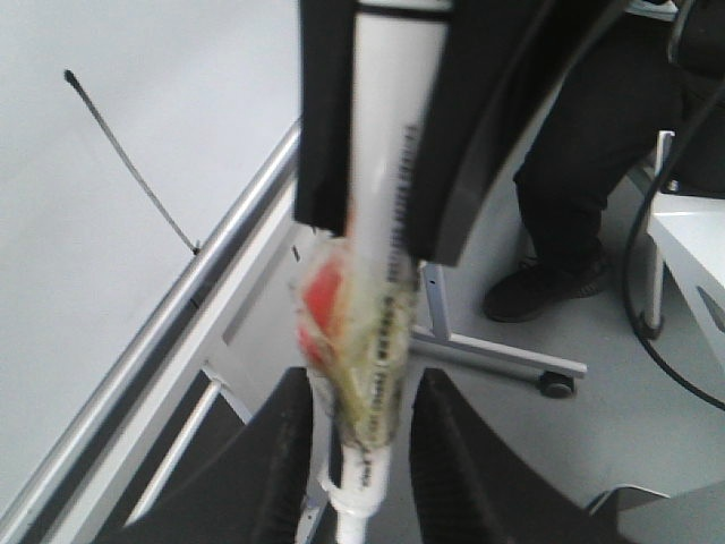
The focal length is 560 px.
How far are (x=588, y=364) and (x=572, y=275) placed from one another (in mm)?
192

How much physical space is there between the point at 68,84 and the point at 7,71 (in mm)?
32

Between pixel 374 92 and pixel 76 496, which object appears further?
pixel 76 496

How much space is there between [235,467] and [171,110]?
12.80 inches

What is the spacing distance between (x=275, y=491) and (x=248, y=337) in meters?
0.43

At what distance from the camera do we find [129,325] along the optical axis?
0.36m

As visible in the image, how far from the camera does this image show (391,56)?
0.09 meters

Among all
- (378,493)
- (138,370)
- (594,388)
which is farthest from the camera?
(594,388)

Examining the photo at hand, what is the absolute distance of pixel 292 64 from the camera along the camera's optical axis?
0.48 m

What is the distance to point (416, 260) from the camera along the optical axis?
0.10 meters

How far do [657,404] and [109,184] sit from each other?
44.25 inches

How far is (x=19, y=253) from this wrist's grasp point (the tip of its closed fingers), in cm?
24.1

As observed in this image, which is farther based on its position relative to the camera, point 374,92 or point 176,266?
point 176,266

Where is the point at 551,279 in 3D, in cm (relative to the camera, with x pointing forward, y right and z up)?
(126.7, 42.5, -6.8)

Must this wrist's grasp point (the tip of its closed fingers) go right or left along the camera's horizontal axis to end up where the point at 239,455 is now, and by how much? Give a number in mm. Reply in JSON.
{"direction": "left", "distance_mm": 17}

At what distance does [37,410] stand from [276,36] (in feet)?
1.04

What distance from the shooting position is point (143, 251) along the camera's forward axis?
358 mm

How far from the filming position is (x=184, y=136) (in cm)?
37.5

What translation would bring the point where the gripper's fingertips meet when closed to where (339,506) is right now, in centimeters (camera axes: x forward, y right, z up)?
(1.7, -0.5, -2.8)

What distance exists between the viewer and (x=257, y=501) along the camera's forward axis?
0.07m

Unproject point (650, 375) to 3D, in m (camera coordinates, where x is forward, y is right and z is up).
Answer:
(1.152, 0.588, -0.258)

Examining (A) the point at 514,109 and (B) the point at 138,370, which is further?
(B) the point at 138,370

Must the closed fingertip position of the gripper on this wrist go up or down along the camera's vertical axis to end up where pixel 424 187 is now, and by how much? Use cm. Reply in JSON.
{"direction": "up", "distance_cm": 4.3}

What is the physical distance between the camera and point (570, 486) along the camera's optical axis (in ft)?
3.40

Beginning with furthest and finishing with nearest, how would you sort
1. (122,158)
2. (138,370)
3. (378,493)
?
1. (138,370)
2. (122,158)
3. (378,493)

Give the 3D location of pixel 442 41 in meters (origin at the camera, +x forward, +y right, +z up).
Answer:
(0.082, 0.012, 0.030)

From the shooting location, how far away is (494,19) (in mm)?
78
